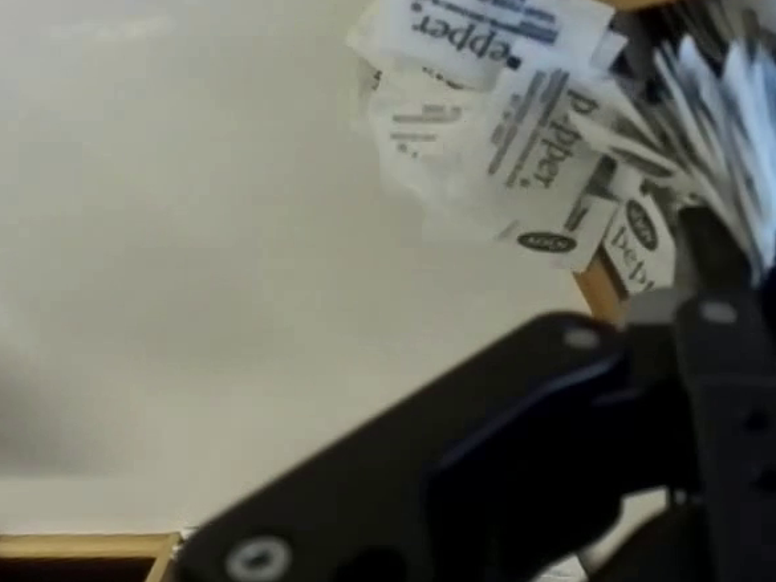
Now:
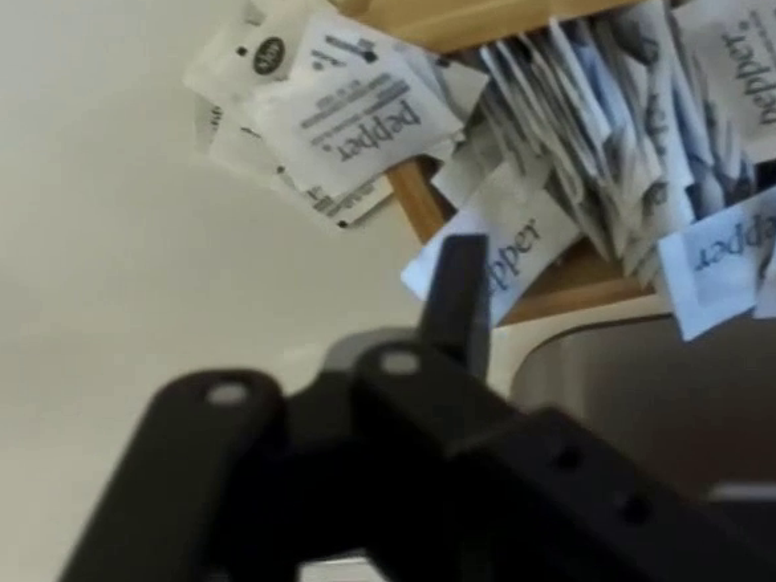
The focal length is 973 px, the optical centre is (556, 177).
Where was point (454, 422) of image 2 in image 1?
on the gripper
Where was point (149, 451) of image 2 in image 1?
on the gripper
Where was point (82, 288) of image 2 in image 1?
[252, 244]
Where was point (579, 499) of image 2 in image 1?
on the gripper
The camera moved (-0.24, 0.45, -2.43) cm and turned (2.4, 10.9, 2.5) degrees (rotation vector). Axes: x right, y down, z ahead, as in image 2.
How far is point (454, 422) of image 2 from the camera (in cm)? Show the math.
In image 1: it moves with the camera, so can't triangulate
Depth ≈ 10.2 cm
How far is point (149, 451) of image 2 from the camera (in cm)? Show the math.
In image 1: it moves with the camera, so can't triangulate
Depth ≈ 9.9 cm
